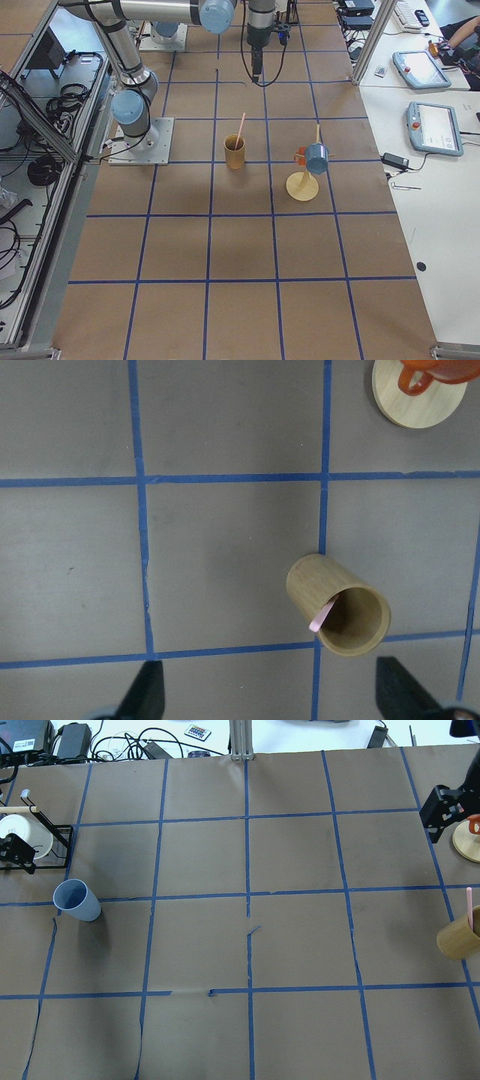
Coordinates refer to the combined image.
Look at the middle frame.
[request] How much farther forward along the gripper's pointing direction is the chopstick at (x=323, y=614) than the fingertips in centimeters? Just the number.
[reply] 20.3
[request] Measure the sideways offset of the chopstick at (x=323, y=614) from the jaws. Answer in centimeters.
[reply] right 7.4
